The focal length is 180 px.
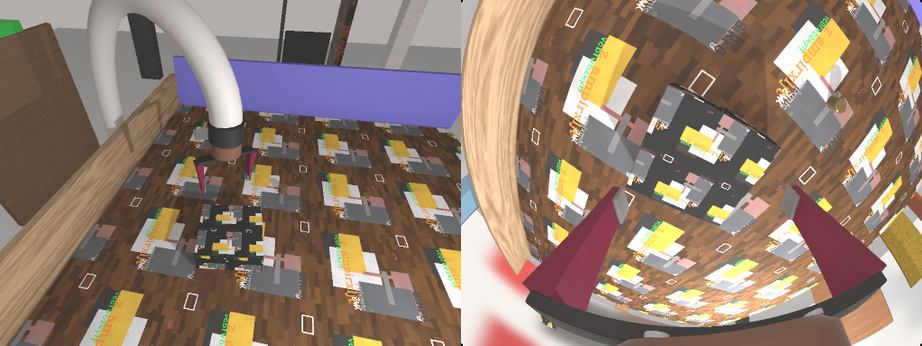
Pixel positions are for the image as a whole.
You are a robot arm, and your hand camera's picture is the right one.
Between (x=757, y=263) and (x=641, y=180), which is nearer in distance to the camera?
(x=641, y=180)

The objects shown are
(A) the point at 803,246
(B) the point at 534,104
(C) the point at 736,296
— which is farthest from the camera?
(C) the point at 736,296

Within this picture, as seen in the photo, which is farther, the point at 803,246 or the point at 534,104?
the point at 803,246

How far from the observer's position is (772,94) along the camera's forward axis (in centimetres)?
22.2

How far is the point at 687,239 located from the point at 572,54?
426 mm

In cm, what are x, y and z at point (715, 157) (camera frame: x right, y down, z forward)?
(3.0, -1.9, 21.5)

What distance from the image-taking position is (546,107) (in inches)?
9.42

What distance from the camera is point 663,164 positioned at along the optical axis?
0.731 feet

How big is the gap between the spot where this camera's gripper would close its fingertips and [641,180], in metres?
0.152

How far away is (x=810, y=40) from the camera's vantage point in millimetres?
171

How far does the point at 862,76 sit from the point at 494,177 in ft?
2.639

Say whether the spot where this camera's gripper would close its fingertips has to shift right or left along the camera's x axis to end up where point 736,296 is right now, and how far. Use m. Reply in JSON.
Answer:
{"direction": "right", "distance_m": 0.161}

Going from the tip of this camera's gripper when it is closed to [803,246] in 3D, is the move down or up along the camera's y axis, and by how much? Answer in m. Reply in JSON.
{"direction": "down", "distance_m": 0.184}

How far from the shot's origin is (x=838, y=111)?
0.648 feet

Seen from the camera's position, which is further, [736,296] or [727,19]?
[736,296]

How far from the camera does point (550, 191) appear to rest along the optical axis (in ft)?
1.112

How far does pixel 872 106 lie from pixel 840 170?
0.152 m

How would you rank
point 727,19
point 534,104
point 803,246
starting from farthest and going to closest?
point 803,246
point 534,104
point 727,19

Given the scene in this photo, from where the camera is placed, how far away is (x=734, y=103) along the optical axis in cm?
23.4

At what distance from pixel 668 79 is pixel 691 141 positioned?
3.85 inches

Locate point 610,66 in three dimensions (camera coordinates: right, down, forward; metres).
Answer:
(-0.120, -0.156, 0.211)

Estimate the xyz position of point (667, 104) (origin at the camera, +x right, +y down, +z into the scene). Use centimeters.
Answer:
(-2.7, -7.6, 18.5)

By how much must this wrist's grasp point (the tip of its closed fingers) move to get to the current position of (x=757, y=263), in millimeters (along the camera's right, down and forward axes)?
(173, 235, 319)

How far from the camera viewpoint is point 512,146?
0.276 m

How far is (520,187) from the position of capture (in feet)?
1.137

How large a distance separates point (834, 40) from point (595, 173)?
0.484 meters

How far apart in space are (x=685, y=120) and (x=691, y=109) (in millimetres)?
14
